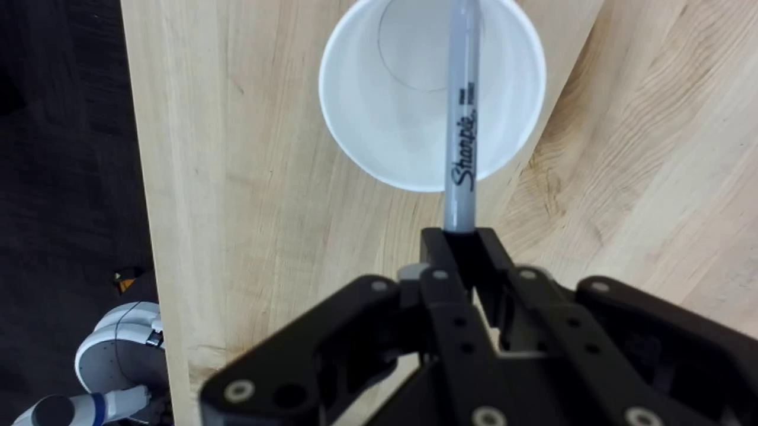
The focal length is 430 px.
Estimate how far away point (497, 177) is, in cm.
31.0
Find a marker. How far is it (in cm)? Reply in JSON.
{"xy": [463, 130], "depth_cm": 15.7}
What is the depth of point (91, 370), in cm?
152.3
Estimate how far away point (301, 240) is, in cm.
36.7
